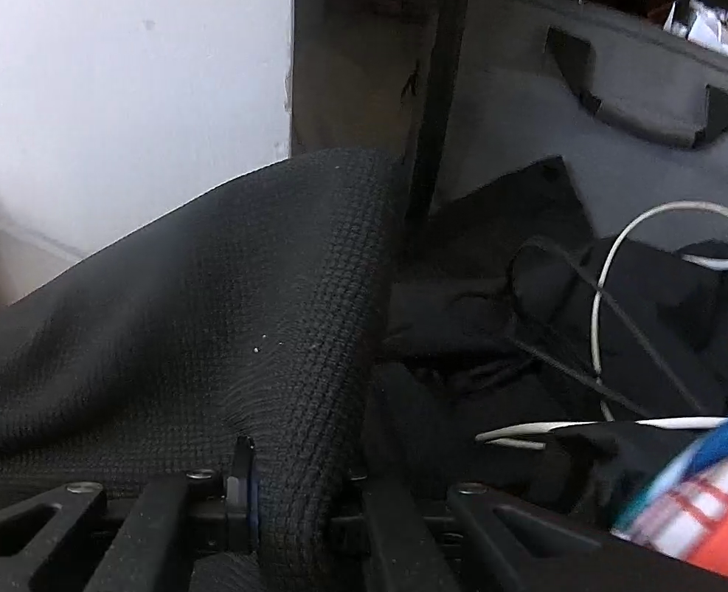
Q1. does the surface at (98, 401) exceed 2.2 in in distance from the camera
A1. Yes.

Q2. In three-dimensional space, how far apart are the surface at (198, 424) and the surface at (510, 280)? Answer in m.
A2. Approximately 0.261 m.

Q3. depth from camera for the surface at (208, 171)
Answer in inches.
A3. Approximately 10.2 in.

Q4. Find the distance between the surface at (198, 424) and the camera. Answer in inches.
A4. Approximately 5.4 in.

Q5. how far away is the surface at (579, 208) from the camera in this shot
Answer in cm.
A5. Approximately 41.7 cm.

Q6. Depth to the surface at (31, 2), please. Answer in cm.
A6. Approximately 18.1 cm.

